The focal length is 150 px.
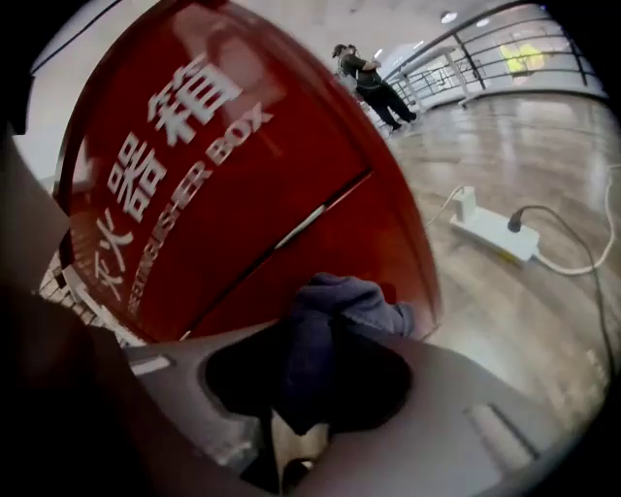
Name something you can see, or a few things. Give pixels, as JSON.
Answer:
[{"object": "cloth", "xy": [334, 319]}]

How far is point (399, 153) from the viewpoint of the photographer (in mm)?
963

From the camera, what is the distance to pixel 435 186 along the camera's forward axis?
480 mm

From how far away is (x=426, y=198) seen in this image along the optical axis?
0.48m

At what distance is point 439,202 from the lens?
0.42 m
